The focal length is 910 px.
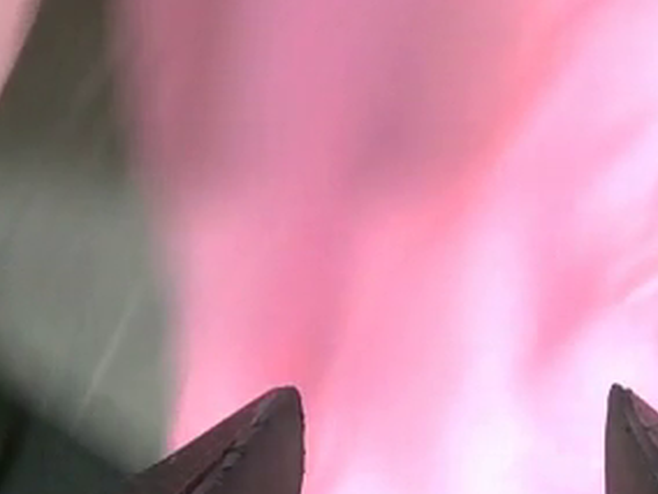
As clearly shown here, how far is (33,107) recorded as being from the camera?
39.9 centimetres

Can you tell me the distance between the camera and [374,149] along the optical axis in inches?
12.78

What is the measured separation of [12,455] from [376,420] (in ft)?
0.548

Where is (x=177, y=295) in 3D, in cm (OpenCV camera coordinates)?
(-5.7, 1.9, 36.3)

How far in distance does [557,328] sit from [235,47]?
0.527 ft

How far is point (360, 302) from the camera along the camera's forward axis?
325 mm

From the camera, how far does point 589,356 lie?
0.284 metres

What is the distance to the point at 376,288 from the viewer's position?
12.68 inches

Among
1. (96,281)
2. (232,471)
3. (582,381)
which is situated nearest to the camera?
(232,471)

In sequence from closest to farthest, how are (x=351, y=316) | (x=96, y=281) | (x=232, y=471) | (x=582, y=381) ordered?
(x=232, y=471) < (x=582, y=381) < (x=351, y=316) < (x=96, y=281)

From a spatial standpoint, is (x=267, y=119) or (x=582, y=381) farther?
(x=267, y=119)

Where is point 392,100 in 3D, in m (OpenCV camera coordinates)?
(0.023, -0.051, 0.322)

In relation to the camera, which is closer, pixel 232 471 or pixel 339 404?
pixel 232 471

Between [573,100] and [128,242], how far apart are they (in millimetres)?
183

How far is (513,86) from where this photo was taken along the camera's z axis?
300 mm

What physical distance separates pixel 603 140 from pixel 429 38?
7.2cm

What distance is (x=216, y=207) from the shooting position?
355 mm

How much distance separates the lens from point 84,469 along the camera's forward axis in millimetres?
381

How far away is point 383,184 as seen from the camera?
0.322 meters

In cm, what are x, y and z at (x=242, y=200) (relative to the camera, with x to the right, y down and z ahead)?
(-3.1, -1.7, 35.0)

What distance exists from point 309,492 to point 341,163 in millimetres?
119

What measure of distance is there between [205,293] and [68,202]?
75 mm

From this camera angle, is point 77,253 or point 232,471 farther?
point 77,253
